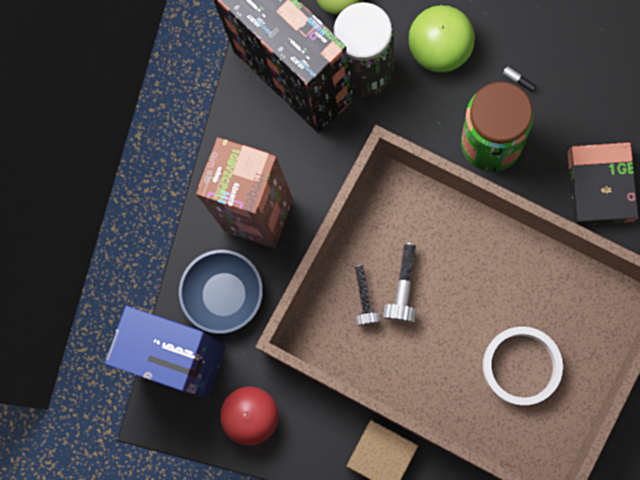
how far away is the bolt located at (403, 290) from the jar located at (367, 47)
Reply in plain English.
Just about 0.29 m.

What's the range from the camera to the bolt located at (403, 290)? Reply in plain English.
Maybe 1.38 m.

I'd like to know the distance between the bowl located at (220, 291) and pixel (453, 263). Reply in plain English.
Looks like 0.29 m.

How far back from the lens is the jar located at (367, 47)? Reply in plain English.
It's roughly 1.31 m from the lens.

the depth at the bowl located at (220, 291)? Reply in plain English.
Maybe 1.42 m.

